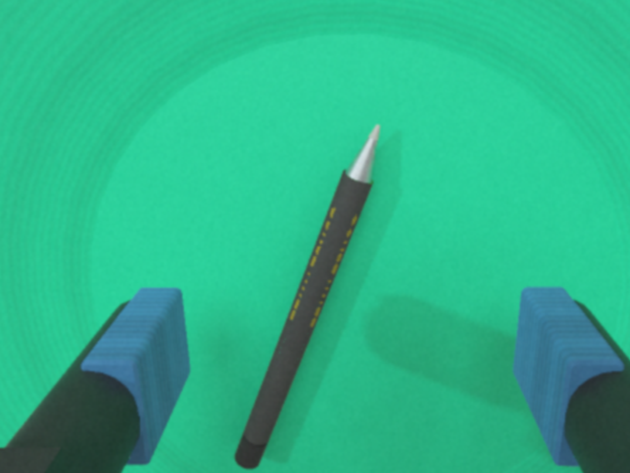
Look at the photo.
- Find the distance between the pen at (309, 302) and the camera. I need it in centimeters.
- 14.1 cm.
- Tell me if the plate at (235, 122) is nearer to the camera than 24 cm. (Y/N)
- Y.
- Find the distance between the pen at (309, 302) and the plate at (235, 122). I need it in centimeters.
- 4.7 cm.
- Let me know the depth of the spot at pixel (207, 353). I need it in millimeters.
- 159 mm.
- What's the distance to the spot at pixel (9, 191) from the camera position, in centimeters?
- 13.9 cm.
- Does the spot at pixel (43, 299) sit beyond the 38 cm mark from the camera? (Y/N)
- N.
